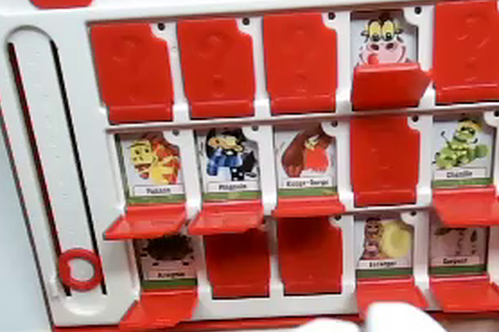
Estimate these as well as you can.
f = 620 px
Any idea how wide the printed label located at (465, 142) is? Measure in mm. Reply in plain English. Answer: The physical width of the printed label located at (465, 142) comes out to 24 millimetres.
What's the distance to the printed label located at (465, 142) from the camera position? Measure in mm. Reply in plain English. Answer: Seen from the camera, the printed label located at (465, 142) lies at a depth of 256 millimetres.
